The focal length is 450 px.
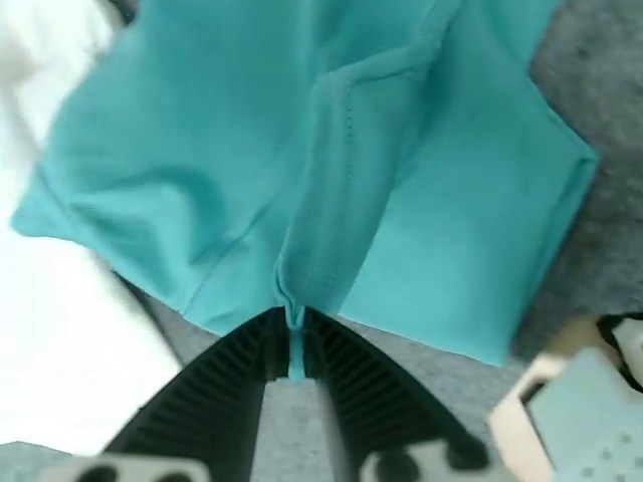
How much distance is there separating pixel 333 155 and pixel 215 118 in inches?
2.34

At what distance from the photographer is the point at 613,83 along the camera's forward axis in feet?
0.622

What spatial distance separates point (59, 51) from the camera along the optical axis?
7.69 inches

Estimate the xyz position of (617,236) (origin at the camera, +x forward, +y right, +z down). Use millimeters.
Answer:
(204, 134, -3)

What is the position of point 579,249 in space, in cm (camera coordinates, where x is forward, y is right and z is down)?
(20.9, 11.9, 0.3)

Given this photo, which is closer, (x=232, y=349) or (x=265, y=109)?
(x=232, y=349)

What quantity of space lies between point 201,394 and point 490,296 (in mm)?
160

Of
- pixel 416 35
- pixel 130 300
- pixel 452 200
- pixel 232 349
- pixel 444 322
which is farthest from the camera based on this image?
pixel 130 300

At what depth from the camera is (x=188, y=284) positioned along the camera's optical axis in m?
0.198

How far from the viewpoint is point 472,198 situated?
203 mm

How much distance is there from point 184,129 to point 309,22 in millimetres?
66

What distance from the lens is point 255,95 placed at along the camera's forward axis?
18.8 cm

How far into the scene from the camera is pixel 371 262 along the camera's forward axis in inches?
8.67

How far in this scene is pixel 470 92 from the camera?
0.183m

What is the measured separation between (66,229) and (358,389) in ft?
0.536

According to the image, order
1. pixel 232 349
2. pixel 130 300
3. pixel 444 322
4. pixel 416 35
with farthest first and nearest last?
pixel 130 300 → pixel 444 322 → pixel 416 35 → pixel 232 349

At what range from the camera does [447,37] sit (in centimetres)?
17.8

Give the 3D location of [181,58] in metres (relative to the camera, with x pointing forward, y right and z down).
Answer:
(0.181, -0.055, -0.073)

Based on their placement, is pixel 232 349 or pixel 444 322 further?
pixel 444 322

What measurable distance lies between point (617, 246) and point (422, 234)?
0.086m

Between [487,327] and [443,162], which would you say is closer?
[443,162]

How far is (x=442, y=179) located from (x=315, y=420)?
15.7 centimetres

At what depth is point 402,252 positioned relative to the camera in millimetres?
216
